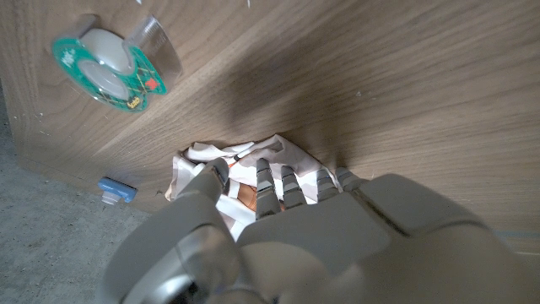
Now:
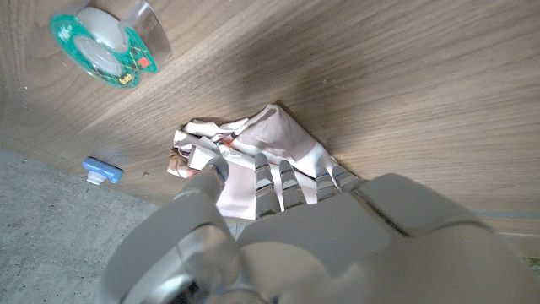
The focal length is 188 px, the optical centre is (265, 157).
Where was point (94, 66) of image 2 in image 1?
[101, 90]
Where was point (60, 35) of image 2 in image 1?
[63, 60]
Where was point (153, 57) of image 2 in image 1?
[161, 77]
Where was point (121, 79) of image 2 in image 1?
[129, 103]
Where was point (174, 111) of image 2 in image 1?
[186, 132]
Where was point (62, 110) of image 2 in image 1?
[76, 134]
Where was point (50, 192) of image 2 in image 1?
[69, 211]
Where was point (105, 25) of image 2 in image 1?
[110, 47]
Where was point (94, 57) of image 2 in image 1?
[101, 81]
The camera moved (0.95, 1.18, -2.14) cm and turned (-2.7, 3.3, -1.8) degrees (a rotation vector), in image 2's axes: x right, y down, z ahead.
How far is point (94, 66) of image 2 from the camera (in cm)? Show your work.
Same point in image 1: (101, 90)
Lens distortion: small, but non-square pixels can throw off triangulation
Depth by eye: about 15.2 cm
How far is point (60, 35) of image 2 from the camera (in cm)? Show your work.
Same point in image 1: (63, 60)
Lens distortion: small, but non-square pixels can throw off triangulation
Depth by eye: about 13.2 cm
